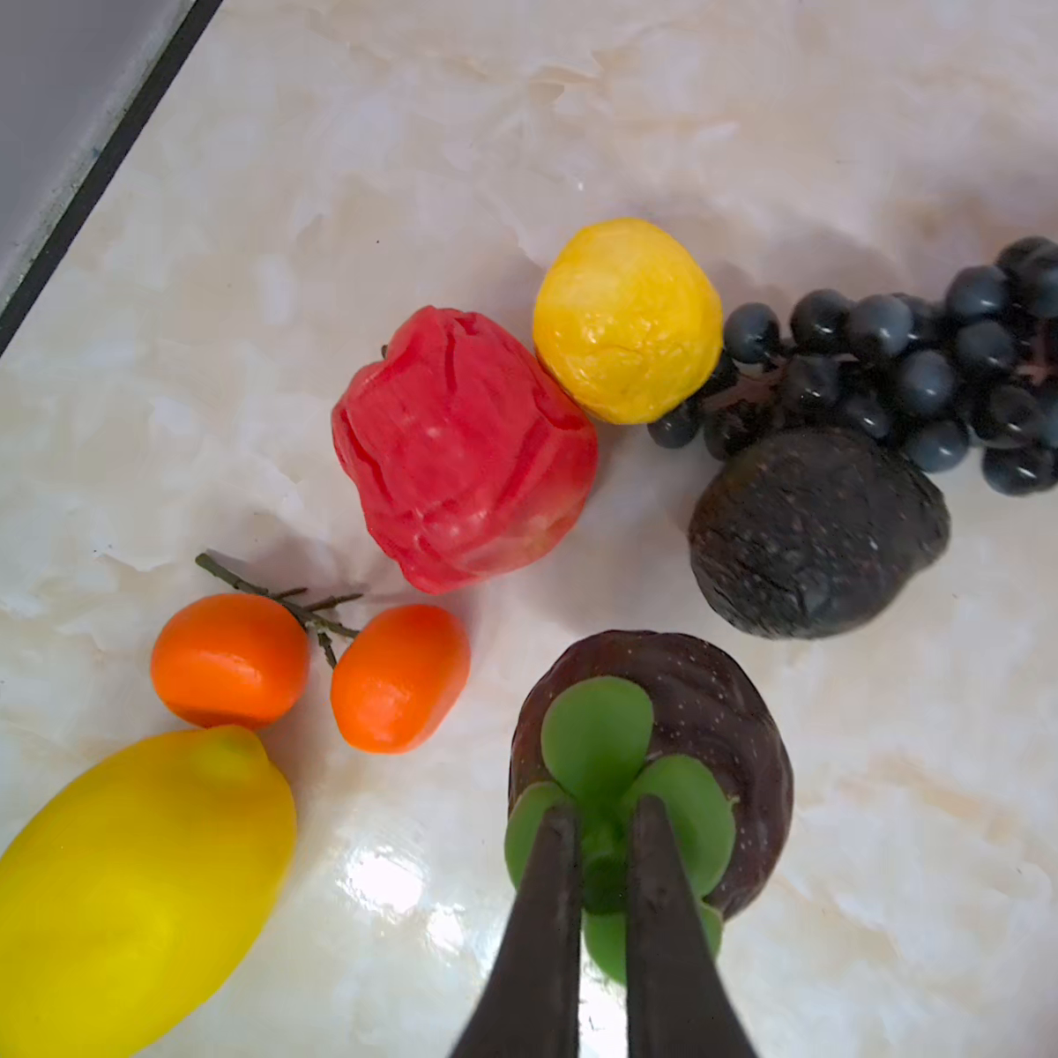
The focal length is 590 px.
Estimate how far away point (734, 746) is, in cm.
11.7
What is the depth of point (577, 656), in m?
0.130
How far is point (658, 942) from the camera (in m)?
0.066
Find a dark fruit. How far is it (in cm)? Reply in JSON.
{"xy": [817, 519], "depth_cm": 15.0}
